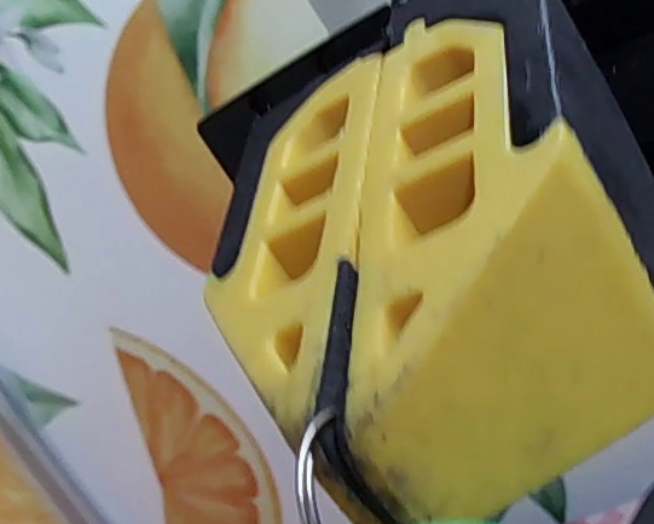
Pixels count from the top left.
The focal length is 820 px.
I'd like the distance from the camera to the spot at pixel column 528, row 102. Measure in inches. 3.3
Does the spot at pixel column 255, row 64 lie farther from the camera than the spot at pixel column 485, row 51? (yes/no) Yes.
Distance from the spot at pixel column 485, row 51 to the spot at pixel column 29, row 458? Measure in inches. 32.2
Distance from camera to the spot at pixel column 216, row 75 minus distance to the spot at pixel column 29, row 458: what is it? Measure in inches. -6.5
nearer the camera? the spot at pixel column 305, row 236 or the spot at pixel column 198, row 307 spot at pixel column 305, row 236
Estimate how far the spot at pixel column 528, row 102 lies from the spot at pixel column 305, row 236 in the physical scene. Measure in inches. 1.2
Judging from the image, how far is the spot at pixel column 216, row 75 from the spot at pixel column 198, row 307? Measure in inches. 8.2
